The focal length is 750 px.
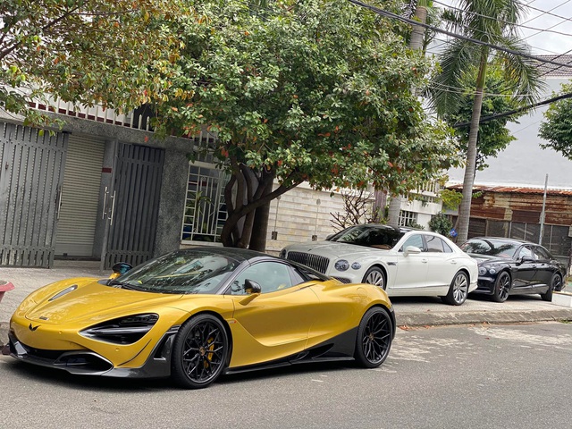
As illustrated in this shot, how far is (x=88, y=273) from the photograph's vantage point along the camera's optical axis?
15172 mm

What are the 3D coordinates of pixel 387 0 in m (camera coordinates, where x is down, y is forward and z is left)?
(-5.05, 17.78, -2.39)

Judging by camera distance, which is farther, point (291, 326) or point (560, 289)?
point (560, 289)

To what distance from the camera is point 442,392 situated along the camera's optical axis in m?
7.91

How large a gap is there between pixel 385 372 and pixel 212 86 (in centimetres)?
681

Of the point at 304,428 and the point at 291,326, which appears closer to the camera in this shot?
the point at 304,428

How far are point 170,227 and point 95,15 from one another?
856 cm

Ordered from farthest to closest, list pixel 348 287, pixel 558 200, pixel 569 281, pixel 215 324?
1. pixel 558 200
2. pixel 569 281
3. pixel 348 287
4. pixel 215 324

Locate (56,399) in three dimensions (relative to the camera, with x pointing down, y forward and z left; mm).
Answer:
(1484, 6031, 1834)

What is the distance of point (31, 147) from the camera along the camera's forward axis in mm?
14844

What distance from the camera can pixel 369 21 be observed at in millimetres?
14914

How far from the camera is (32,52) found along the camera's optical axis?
939 cm

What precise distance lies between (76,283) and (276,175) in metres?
7.08

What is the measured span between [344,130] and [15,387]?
30.4ft

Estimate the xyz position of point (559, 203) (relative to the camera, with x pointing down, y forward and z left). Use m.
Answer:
(-0.55, 37.22, -13.53)

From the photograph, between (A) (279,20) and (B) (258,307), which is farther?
(A) (279,20)

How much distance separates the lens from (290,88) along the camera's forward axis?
1371 centimetres

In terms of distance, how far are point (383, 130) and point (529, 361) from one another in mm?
5872

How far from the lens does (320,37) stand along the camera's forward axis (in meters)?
14.1

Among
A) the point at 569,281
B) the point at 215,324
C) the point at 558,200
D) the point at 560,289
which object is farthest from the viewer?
the point at 558,200

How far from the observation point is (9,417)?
5.42m

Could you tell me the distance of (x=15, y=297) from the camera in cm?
1073

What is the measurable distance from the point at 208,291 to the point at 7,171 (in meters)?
8.73
